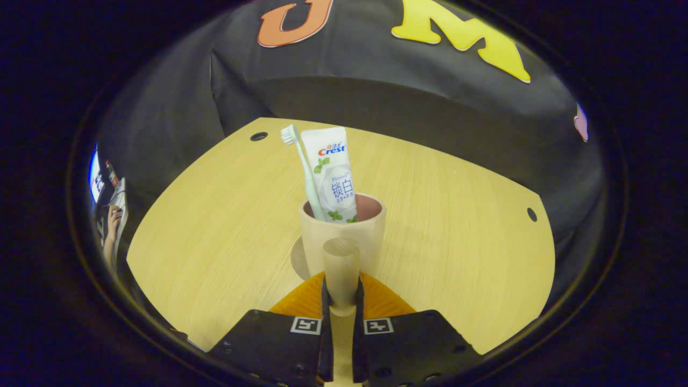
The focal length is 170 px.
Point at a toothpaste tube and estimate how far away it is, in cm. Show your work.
Pixel: (325, 145)
Endpoints: (313, 178), (351, 173)
Size in the image = √((351 − 313)² + (178 − 173)²) = 38 px
True size ≈ 2.9 cm
Depth = focal length × true size ÷ size in the image = 170 × 2.9 ÷ 38 = 13.0 cm
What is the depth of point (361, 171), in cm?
32.4
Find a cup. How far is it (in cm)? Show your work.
Pixel: (364, 231)
Endpoints: (301, 235), (383, 234)
Size in the image = √((383 − 301)² + (235 − 234)²) = 82 px
True size ≈ 6.4 cm
Depth = focal length × true size ÷ size in the image = 170 × 6.4 ÷ 82 = 13.3 cm
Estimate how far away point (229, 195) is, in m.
0.27
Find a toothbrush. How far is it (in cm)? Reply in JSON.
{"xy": [312, 191], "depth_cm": 13.1}
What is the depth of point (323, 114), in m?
0.46
